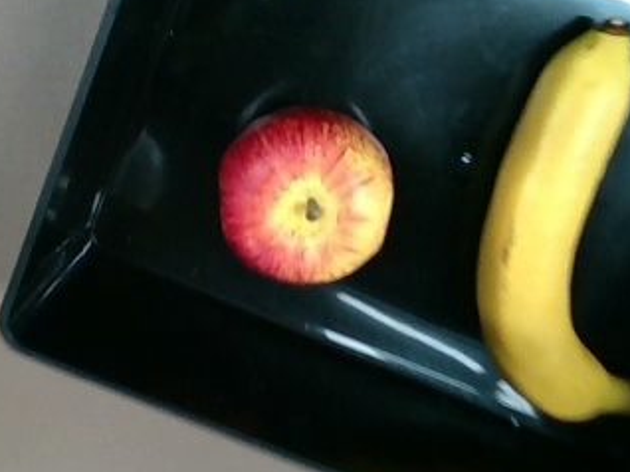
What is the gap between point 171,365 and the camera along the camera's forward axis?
32.4cm

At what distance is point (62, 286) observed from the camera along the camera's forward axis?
1.087ft

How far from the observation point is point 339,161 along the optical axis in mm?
298

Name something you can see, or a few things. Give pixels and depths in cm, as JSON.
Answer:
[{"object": "tray", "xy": [169, 58], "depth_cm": 34.9}, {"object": "apple", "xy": [306, 195], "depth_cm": 30.2}]

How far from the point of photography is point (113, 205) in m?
0.37

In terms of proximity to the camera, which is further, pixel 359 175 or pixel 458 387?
pixel 458 387

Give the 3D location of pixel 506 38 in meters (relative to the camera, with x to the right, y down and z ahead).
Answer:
(0.083, -0.087, 0.351)

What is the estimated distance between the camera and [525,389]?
370 millimetres

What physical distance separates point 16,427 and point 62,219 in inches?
6.66

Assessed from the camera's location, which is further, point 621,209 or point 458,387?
point 458,387

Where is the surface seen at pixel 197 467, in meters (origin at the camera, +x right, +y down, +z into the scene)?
(-0.066, 0.129, 0.422)

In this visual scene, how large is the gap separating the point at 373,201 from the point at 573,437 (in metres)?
0.20

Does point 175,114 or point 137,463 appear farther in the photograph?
point 137,463

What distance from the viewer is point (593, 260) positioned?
0.39 meters

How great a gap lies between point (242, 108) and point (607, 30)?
15.7 centimetres

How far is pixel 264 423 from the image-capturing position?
31.8cm

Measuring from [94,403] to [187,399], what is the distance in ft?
0.40

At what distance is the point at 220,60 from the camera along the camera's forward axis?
0.35m
